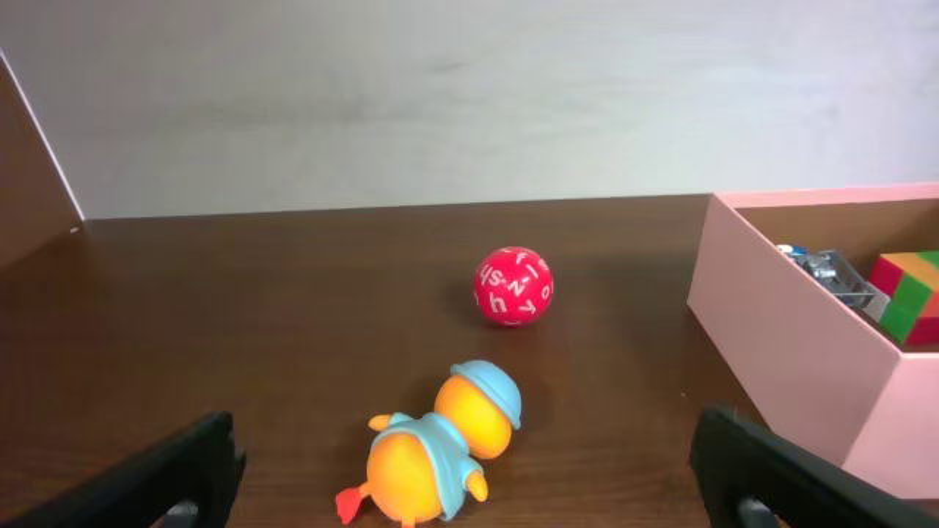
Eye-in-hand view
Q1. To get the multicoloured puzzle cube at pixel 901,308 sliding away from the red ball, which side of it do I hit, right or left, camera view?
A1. Left.

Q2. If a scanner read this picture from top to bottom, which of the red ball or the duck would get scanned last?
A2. The duck.

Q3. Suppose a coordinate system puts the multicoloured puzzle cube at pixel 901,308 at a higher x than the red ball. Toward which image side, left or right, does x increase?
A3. Right.

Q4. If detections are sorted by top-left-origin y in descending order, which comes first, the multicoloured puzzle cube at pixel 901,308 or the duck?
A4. The duck.

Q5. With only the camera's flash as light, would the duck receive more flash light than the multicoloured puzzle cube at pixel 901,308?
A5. Yes.

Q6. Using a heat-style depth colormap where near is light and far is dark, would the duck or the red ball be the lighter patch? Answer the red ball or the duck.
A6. The duck.

